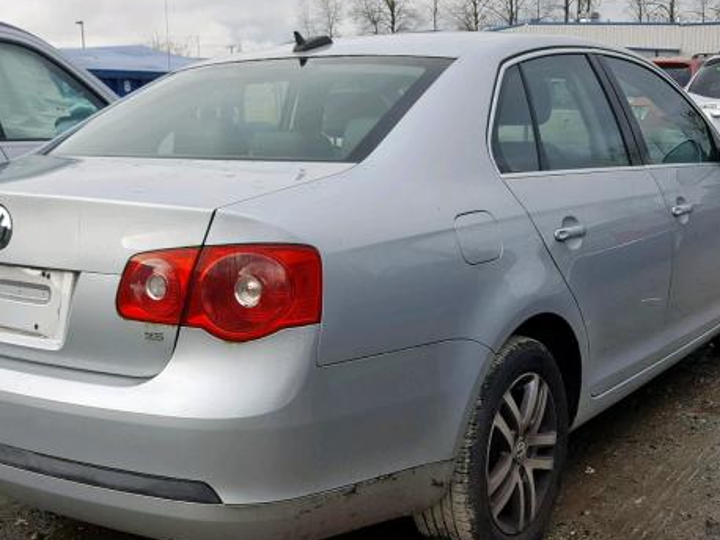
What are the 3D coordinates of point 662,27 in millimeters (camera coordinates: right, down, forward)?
(14080, -11306, 46092)

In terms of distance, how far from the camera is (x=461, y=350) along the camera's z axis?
257 cm

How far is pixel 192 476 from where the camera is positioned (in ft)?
7.18

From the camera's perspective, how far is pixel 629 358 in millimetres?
3630

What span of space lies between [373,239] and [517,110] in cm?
104

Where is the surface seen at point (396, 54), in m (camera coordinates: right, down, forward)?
(0.12, -0.71, 3.24)

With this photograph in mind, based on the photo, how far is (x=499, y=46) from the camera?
10.8 feet

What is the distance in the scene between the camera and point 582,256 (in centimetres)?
318

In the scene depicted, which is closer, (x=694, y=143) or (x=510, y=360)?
(x=510, y=360)

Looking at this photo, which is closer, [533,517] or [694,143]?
[533,517]

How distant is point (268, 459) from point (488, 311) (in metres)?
0.80

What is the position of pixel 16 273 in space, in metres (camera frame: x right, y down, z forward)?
(-0.87, 0.01, 2.45)

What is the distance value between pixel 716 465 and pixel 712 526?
583mm

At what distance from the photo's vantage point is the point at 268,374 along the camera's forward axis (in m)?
2.17

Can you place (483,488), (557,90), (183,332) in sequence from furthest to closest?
(557,90)
(483,488)
(183,332)

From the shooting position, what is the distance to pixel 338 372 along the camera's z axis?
2.26 m

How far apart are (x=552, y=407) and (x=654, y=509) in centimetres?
67

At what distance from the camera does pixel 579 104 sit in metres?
3.65

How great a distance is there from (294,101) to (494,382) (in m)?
1.12

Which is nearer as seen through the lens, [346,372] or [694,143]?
[346,372]

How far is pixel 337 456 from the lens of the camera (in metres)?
2.30

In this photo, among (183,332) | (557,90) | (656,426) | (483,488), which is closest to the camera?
(183,332)

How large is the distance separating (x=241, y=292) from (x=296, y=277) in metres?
0.13
